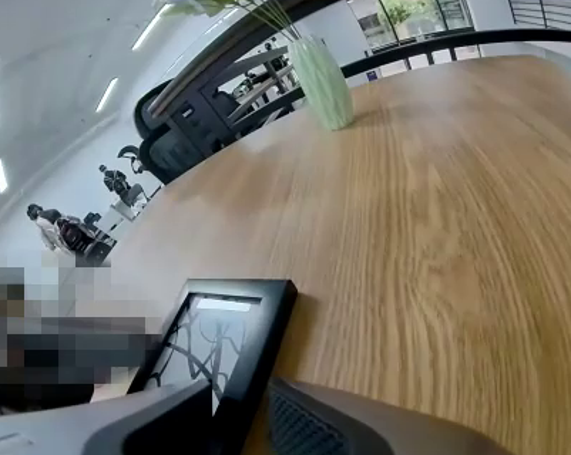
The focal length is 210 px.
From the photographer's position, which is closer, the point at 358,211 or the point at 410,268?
the point at 410,268

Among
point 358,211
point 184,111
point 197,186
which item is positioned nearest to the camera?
point 358,211

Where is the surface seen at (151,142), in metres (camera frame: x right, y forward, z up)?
(-0.541, 0.803, 0.384)

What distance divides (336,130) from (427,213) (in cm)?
21.4

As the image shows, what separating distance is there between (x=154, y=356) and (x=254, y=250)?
129 millimetres

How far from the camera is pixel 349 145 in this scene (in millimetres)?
256

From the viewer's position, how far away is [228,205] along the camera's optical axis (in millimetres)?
302

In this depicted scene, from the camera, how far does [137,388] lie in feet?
0.379

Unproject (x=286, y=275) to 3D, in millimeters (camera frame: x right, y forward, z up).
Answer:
(2, 154, -34)

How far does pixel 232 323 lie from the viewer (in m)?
0.129

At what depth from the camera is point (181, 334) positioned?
142 millimetres

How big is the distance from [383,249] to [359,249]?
16 millimetres

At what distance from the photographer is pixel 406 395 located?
70 mm

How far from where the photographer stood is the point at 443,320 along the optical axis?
8.7 centimetres

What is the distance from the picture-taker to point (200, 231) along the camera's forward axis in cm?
29.0

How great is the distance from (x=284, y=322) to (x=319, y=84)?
10.92 inches

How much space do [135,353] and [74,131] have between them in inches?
272.65

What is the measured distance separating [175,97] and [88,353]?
2.598 ft

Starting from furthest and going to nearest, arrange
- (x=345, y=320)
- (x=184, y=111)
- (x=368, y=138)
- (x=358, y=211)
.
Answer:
(x=184, y=111) > (x=368, y=138) > (x=358, y=211) > (x=345, y=320)

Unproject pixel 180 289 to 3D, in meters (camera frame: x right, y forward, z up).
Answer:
(-0.114, 0.209, -0.065)

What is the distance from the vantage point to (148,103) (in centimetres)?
75.5

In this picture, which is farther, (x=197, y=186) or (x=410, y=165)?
(x=197, y=186)

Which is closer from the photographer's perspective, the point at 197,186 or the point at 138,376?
the point at 138,376
